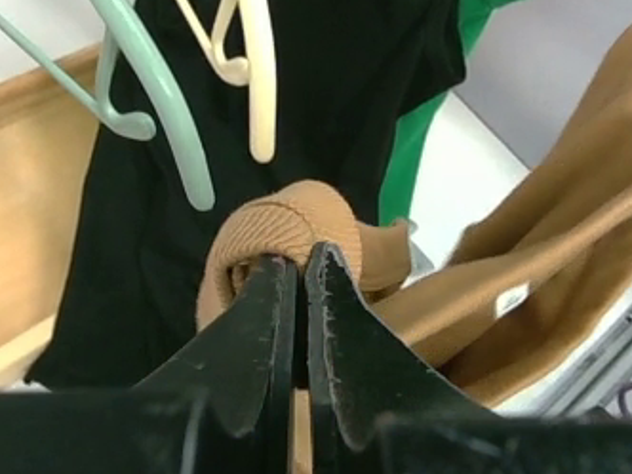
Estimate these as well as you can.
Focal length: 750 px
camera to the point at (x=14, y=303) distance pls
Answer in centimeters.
About 62.5 centimeters from the camera.

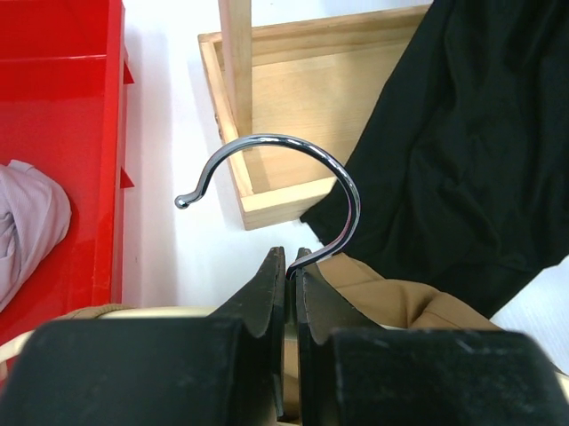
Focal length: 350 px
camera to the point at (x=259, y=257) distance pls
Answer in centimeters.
About 35.7 centimeters from the camera.

